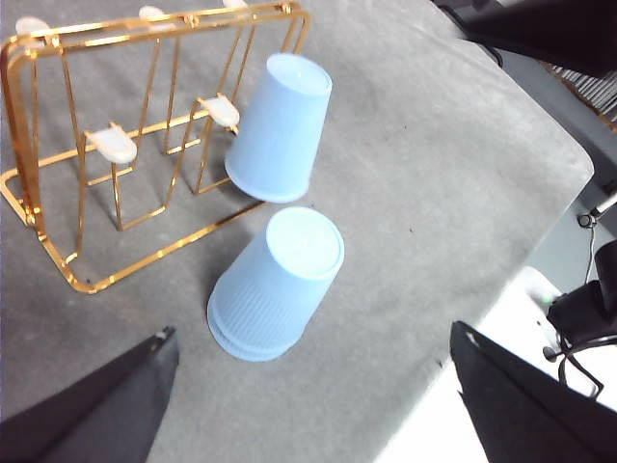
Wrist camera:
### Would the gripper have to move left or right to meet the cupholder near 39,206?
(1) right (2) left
2

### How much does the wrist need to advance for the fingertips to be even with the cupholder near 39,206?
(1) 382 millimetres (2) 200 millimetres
2

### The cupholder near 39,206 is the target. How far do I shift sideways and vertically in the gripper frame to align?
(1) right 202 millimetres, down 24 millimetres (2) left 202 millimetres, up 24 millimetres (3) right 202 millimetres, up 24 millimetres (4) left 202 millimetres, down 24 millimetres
4

